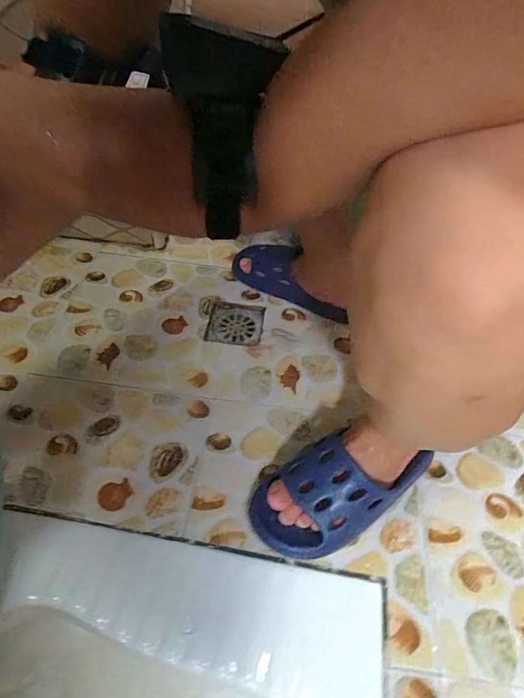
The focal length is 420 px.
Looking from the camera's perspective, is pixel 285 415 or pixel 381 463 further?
pixel 285 415

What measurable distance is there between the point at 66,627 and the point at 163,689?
144 millimetres

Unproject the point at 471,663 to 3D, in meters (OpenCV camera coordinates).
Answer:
(0.221, 0.333, 0.444)

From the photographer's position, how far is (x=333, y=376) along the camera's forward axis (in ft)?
2.188

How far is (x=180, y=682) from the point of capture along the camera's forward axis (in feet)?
1.721

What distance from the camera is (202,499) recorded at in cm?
54.9

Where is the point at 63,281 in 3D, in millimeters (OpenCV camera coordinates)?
(-370, -126, 781)

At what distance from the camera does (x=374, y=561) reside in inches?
19.81

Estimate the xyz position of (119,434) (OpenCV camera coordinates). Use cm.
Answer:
(-20.4, 12.2, 60.1)

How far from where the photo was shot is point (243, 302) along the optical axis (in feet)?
2.553

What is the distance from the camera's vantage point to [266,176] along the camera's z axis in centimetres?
22.5

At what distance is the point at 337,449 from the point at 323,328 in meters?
0.271

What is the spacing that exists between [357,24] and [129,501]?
21.41 inches

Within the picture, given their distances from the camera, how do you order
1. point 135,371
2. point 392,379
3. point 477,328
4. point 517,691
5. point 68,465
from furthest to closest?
point 135,371
point 68,465
point 517,691
point 392,379
point 477,328

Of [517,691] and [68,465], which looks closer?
[517,691]

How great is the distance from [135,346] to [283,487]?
35.0cm

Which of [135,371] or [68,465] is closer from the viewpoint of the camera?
[68,465]

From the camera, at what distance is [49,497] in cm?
54.2

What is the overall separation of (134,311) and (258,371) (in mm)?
256

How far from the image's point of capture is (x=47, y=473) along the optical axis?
1.837ft

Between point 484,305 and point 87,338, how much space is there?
2.212ft

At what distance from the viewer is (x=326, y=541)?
0.493m

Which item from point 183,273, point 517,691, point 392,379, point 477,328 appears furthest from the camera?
point 183,273
